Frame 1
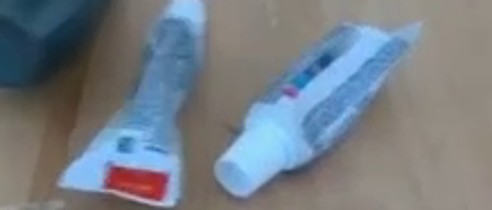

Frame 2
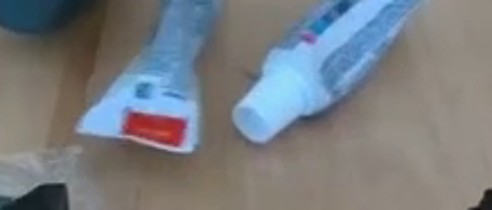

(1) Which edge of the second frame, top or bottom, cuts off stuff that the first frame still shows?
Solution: top
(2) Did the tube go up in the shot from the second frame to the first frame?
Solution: no
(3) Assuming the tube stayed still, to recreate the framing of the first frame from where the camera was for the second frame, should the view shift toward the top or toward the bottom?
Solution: toward the top
